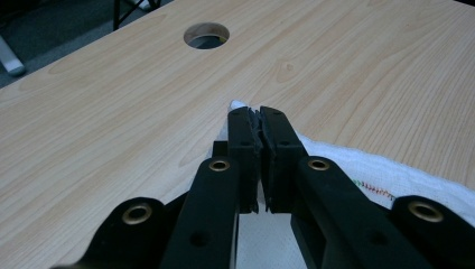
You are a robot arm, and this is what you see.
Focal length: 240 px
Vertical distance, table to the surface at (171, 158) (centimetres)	0.0
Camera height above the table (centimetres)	15.6
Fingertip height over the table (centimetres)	7.0
